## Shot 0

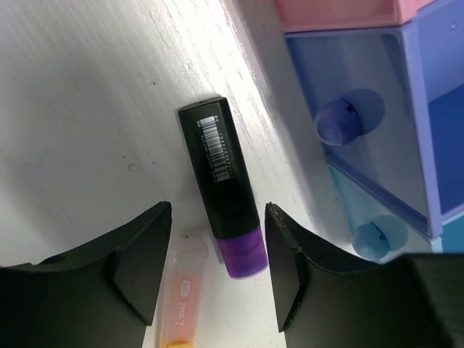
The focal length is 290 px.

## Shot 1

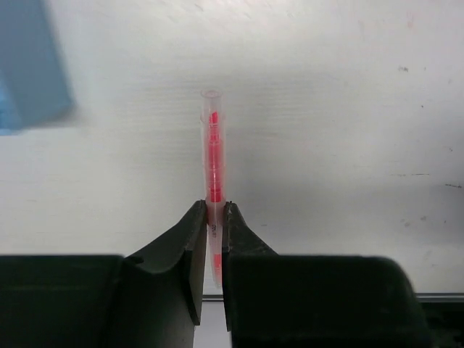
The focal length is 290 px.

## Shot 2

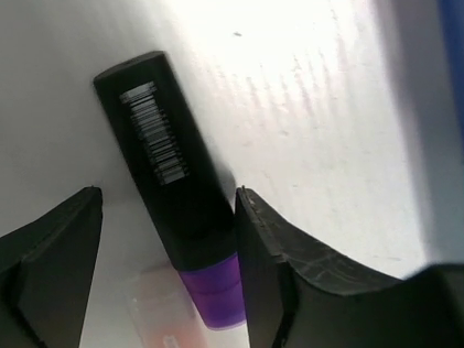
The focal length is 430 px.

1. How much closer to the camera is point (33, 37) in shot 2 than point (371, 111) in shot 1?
104 millimeters
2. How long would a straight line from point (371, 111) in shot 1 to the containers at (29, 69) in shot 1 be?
250 millimeters
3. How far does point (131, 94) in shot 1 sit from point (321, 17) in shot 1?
150 millimeters
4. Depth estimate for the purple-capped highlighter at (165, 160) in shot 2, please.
136 millimeters
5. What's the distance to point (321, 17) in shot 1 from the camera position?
193 millimeters
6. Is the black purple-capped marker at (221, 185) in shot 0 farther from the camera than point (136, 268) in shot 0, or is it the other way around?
the black purple-capped marker at (221, 185) in shot 0
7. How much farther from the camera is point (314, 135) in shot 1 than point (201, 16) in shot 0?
110 millimeters
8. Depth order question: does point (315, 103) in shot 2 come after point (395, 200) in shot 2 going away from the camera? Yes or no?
no
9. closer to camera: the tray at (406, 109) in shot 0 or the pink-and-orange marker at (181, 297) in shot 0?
the tray
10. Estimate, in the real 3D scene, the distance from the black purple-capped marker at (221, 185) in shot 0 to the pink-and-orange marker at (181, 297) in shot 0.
82 millimeters
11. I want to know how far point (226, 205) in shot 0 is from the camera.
144 millimeters
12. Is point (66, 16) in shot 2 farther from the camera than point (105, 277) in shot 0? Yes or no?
yes
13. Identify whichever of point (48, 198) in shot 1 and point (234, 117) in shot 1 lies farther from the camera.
point (48, 198) in shot 1
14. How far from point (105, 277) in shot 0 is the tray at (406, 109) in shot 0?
94 millimeters
